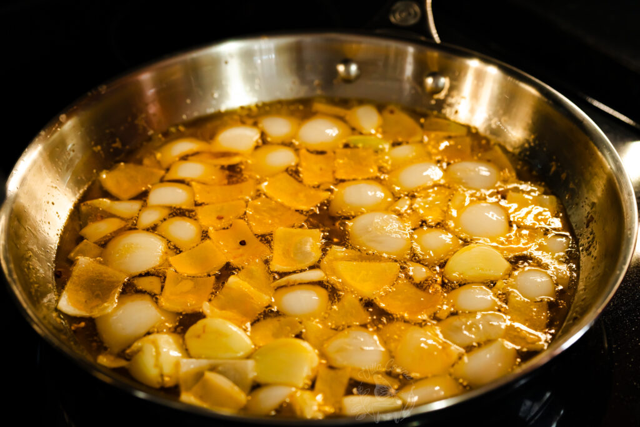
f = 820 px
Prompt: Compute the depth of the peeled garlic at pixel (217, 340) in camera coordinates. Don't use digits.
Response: thirty-three centimetres

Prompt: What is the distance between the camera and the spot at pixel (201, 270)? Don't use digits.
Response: thirty-seven centimetres

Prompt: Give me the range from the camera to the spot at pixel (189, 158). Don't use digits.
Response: forty-four centimetres

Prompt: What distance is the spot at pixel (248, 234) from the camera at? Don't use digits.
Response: thirty-nine centimetres

